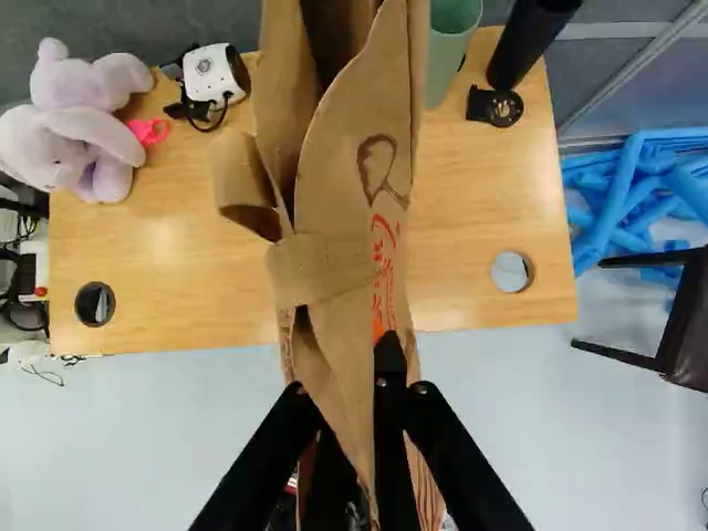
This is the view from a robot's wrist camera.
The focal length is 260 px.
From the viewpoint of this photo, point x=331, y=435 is 102 mm away.
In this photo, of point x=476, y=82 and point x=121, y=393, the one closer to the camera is point x=476, y=82.
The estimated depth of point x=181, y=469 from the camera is 1197 mm.
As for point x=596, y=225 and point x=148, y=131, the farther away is point x=596, y=225.
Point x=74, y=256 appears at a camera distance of 538 mm.
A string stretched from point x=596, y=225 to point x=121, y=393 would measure 2165 mm.
